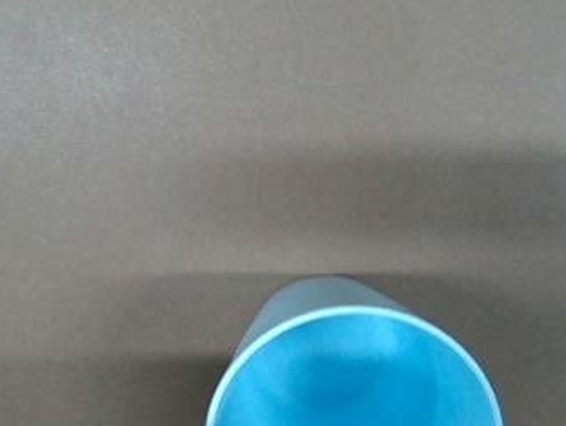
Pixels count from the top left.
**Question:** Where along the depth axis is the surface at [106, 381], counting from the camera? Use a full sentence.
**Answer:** The surface at [106, 381] is at a depth of 251 mm.

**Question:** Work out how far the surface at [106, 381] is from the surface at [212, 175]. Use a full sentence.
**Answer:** Between the surface at [106, 381] and the surface at [212, 175], the distance is 89 mm.

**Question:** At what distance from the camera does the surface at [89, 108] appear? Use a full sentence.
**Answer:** In camera coordinates, the surface at [89, 108] has a depth of 238 mm.

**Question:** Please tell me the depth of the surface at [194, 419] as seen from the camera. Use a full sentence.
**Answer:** The surface at [194, 419] appears at a camera distance of 254 mm.

